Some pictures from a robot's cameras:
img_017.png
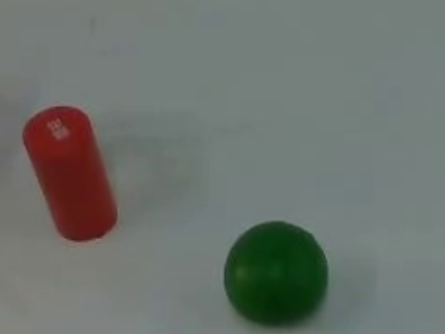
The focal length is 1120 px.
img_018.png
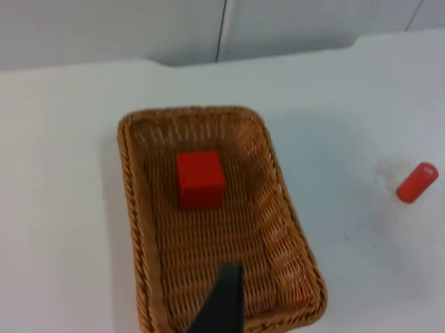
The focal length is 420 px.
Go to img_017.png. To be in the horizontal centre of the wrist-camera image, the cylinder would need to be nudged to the right.
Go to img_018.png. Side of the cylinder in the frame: right.
